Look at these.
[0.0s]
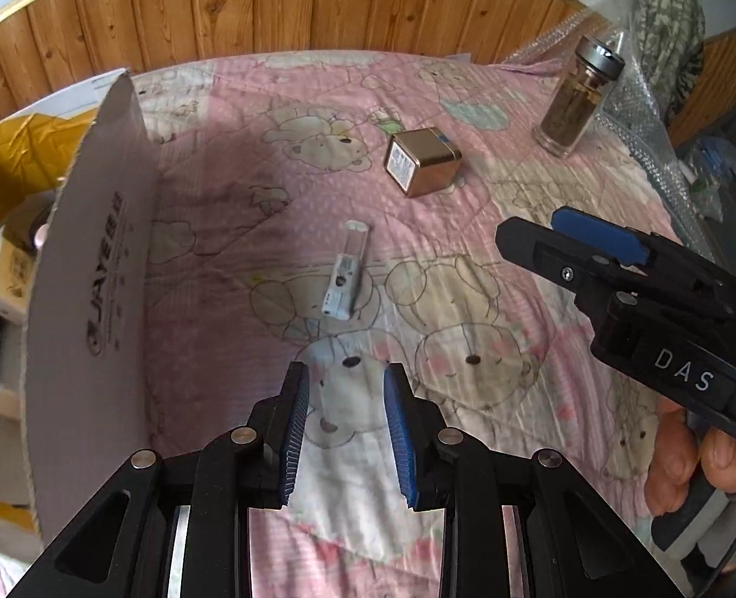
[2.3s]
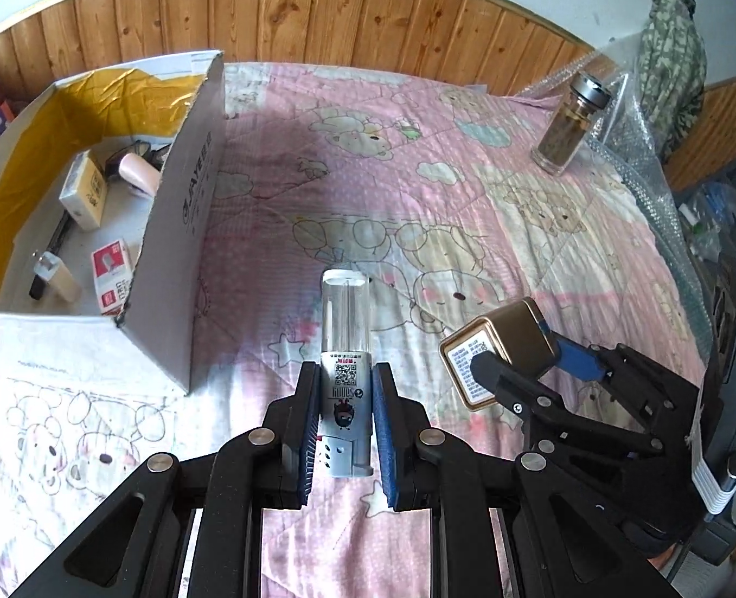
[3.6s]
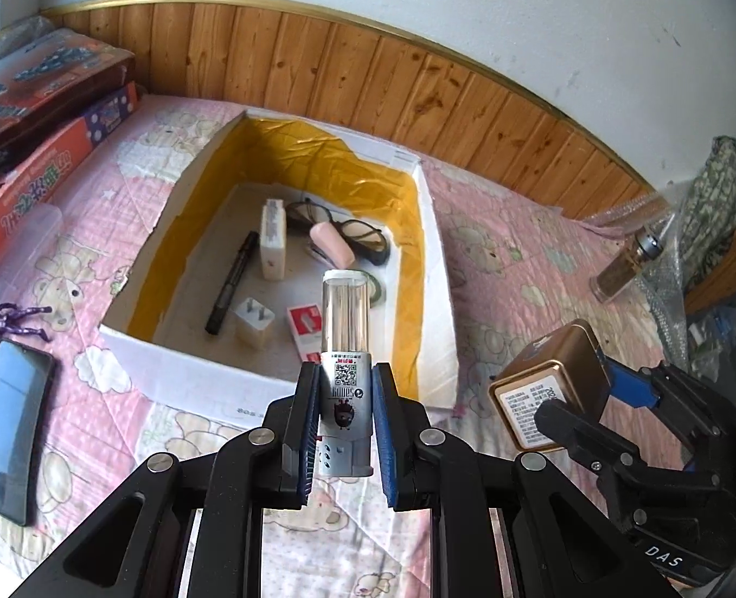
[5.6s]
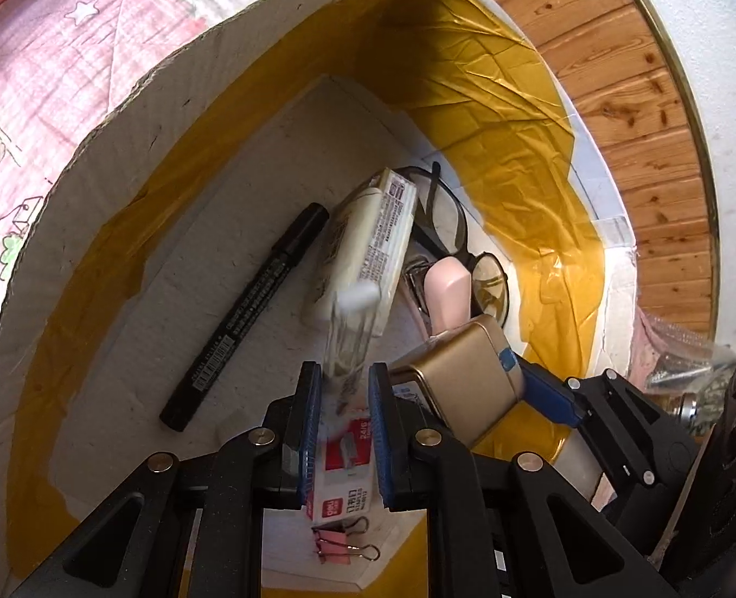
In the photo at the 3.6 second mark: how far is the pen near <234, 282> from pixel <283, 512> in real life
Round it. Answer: 0.22 meters
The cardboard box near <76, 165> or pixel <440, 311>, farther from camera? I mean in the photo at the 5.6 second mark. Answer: pixel <440, 311>
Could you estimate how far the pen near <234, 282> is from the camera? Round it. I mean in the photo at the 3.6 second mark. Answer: 0.32 meters
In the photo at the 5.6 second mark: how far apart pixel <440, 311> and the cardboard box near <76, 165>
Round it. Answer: 0.18 meters
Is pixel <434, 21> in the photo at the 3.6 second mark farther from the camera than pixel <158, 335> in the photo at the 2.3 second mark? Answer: yes
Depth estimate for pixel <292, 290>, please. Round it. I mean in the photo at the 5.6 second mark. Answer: 0.17 meters
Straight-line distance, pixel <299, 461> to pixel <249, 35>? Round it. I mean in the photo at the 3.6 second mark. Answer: 0.67 meters
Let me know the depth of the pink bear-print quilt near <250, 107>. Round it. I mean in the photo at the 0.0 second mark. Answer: 0.32 meters
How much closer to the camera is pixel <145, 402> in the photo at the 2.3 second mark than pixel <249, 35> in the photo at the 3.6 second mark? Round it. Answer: 0.25 meters
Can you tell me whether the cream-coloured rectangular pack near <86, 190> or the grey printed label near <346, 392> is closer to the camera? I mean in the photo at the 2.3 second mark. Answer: the grey printed label
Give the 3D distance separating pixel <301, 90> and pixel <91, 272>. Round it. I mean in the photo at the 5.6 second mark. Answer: 0.15 meters
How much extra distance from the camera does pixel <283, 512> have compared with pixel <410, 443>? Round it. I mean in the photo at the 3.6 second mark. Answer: 0.14 meters
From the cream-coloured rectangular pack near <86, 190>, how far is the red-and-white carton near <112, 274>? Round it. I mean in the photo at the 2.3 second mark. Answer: 0.10 meters
